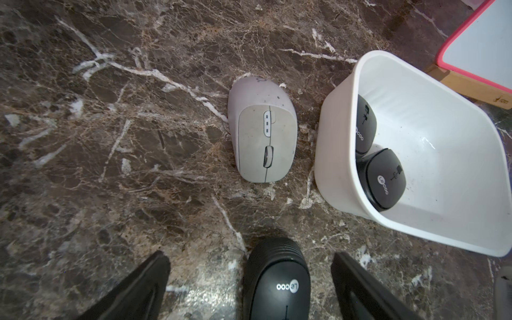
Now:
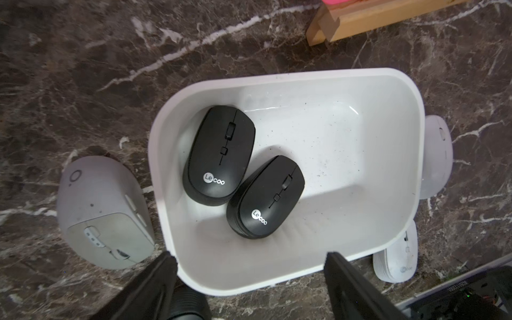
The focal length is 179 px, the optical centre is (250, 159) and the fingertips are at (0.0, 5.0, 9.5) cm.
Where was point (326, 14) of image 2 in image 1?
[436, 68]
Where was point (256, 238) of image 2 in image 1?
[379, 206]
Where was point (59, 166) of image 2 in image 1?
[233, 76]
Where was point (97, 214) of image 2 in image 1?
[280, 105]
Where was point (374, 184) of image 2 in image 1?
[453, 217]
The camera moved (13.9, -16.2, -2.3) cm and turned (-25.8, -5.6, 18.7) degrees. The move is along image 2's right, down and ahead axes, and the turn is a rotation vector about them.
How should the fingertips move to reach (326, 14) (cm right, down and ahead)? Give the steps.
In image 1: (436, 68)
Lens distortion: small
Without the rotation = (436, 68) rotated by (25.8, 5.6, -18.7) degrees = (539, -247)
Disparity in y = -247 - 14 = -261 px
Pixels from centre = -247 - 159 = -406 px
Depth = (focal length * move down - pixels from centre * move ahead) / disparity = (179 * (-16.2) - (-406) * (-2.3)) / (-261) = (-2899.8 - 933.8) / (-261) = -3833.6 / (-261) = 14.7 cm
Right of the camera ~ 6.3 cm
Down from the camera ~ -11.2 cm
From the fingertips = (right, down, depth) - fingertips = (6.3, -11.2, 14.7) - (0.0, 5.0, 9.5) = (6.3, -16.2, 5.2) cm
If I closed now, would that point be between the fingertips? no
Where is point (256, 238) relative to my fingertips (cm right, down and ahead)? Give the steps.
In image 1: (379, 206)
Lens distortion: small
Without the rotation = (379, 206) rotated by (25.8, 5.6, -18.7) degrees = (409, 73)
Disparity in y = 73 - 238 = -165 px
Pixels from centre = 73 - 159 = -86 px
Depth = (focal length * move down - pixels from centre * move ahead) / disparity = (179 * (-16.2) - (-86) * (-2.3)) / (-165) = (-2899.8 - 197.8) / (-165) = -3097.6 / (-165) = 18.8 cm
Right of the camera ~ 0.7 cm
Down from the camera ~ 7.8 cm
From the fingertips = (right, down, depth) - fingertips = (0.7, 7.8, 18.8) - (0.0, 5.0, 9.5) = (0.7, 2.8, 9.3) cm
If I closed now, would that point be between the fingertips? no
